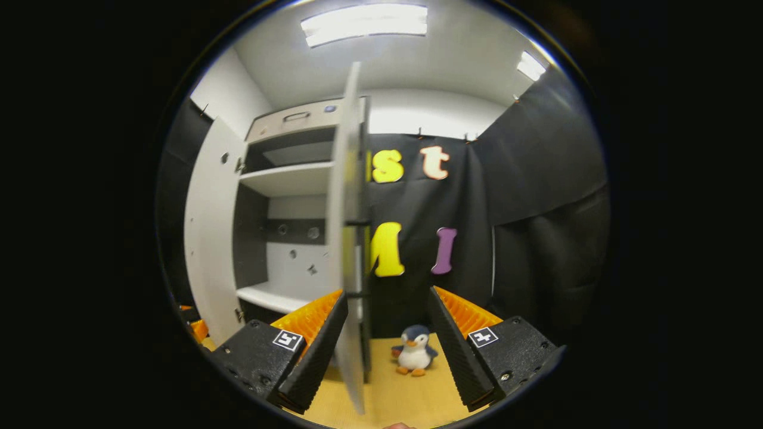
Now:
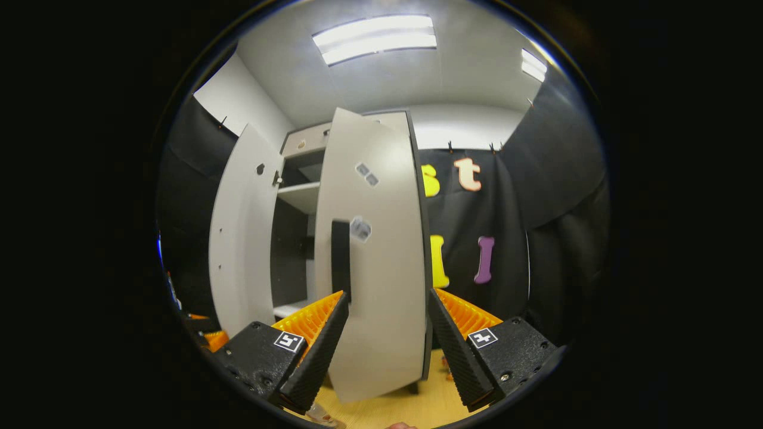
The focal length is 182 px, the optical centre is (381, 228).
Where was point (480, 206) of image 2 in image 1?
[444, 196]
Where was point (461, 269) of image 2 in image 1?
[418, 258]
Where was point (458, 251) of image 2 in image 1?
[415, 239]
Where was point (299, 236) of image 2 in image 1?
[260, 219]
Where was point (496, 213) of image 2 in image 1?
[461, 204]
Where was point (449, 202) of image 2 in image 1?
[411, 189]
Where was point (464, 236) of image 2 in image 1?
[422, 225]
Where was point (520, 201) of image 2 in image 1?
[490, 194]
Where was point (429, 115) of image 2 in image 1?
[407, 101]
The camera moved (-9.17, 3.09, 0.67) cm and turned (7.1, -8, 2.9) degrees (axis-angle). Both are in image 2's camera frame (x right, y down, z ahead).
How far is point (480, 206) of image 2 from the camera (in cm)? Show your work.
In image 1: (444, 196)
Lens distortion: too large to triangulate
Depth ≈ 91.3 cm
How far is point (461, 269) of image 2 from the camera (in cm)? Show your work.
In image 1: (418, 258)
Lens distortion: too large to triangulate
Depth ≈ 86.6 cm
